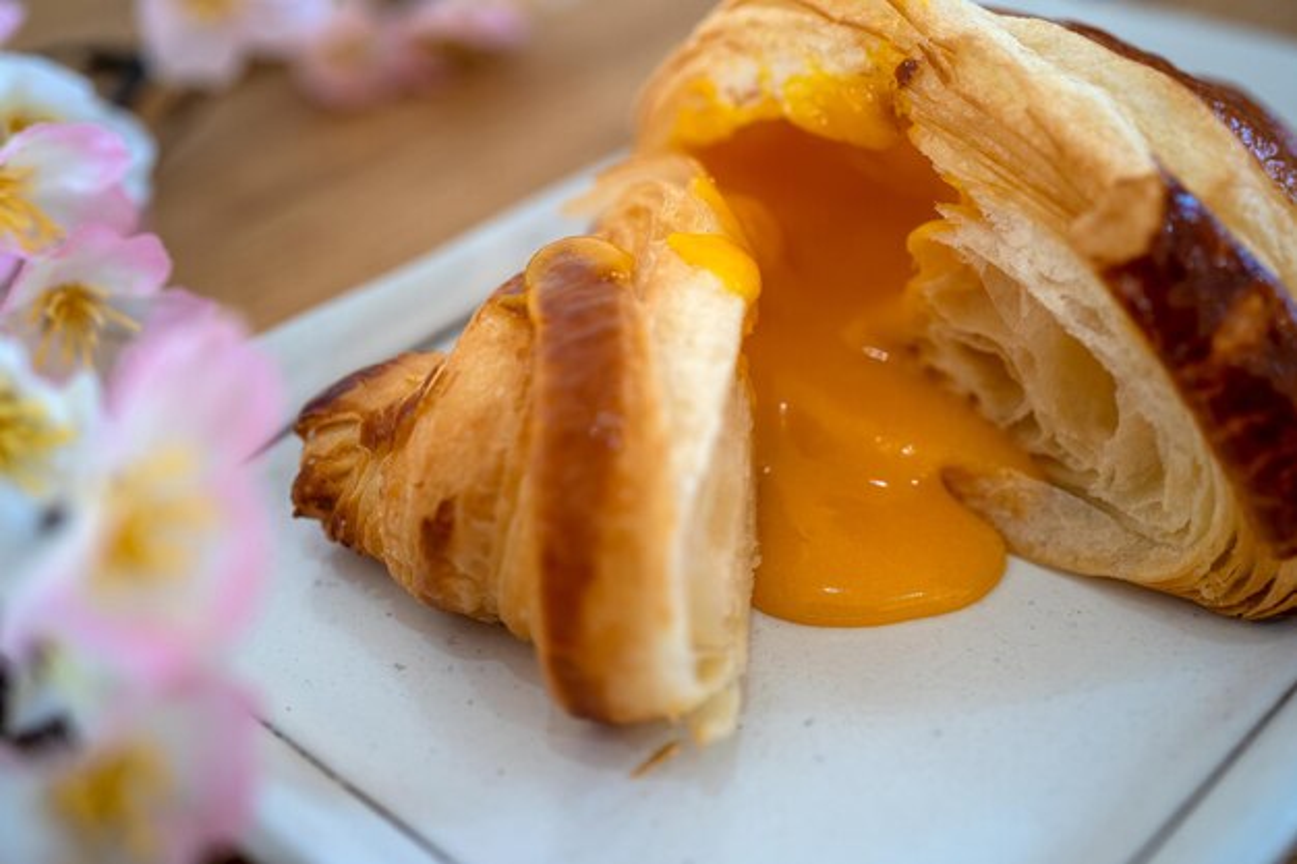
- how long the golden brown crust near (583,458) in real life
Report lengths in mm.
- ~58 millimetres
